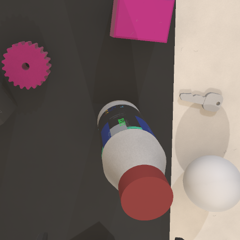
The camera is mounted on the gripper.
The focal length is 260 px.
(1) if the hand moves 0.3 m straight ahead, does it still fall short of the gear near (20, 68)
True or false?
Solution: false
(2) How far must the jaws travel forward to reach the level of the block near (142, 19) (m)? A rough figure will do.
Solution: 0.11
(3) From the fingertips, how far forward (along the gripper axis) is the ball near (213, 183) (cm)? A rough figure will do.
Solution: 11
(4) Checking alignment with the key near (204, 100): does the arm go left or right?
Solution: right
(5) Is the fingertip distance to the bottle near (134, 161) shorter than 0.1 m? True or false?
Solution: true
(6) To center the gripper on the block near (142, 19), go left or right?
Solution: right
